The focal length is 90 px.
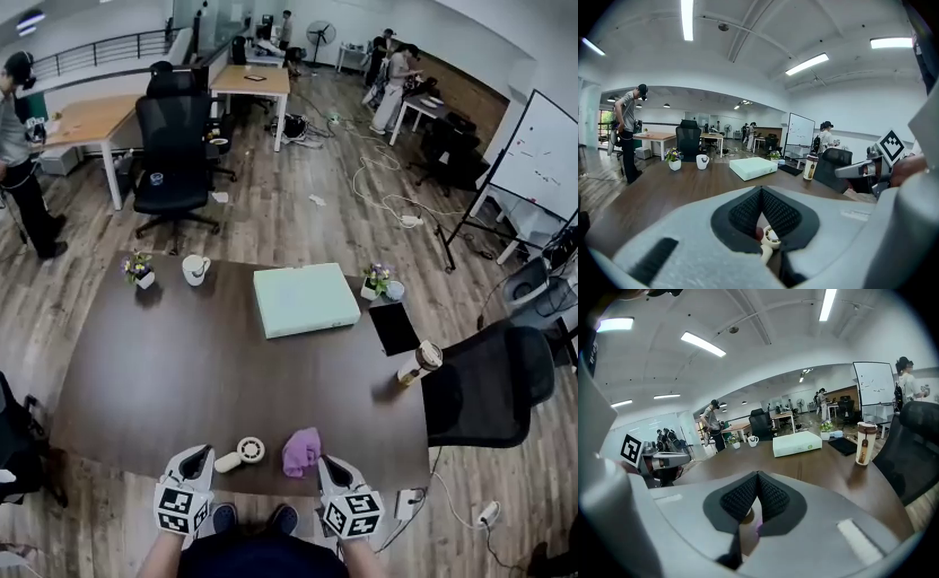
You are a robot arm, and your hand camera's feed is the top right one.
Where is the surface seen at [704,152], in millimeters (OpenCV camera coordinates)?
(-1292, 199, 1928)

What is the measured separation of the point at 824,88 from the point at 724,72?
341.7 cm

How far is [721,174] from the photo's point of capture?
56.9 centimetres

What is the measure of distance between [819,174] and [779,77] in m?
3.38

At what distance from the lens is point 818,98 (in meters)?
2.62

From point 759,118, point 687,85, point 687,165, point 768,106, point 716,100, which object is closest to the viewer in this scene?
point 687,165

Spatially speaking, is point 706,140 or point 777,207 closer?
point 777,207

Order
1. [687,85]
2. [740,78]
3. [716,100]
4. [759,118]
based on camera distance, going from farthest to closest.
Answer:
[759,118] → [716,100] → [740,78] → [687,85]

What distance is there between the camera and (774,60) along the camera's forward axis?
2.23m

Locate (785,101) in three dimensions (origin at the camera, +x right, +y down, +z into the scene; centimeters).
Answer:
(120.7, -190.4, 360.6)

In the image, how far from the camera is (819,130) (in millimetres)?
2733

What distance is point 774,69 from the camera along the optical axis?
2.67 meters

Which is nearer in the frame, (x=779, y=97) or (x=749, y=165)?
(x=749, y=165)

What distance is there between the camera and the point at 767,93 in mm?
3145

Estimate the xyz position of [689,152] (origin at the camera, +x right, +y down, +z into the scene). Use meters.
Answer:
(-1.353, 0.154, 1.494)

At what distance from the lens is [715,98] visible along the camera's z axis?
4.41m

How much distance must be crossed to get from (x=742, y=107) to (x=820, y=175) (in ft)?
17.52

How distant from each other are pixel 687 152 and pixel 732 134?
3860 mm

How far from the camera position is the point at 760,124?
18.022ft

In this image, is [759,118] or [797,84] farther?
[759,118]

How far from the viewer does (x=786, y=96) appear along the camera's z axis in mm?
3593

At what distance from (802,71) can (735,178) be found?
357.9 centimetres

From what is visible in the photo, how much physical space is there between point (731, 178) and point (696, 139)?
1.55m
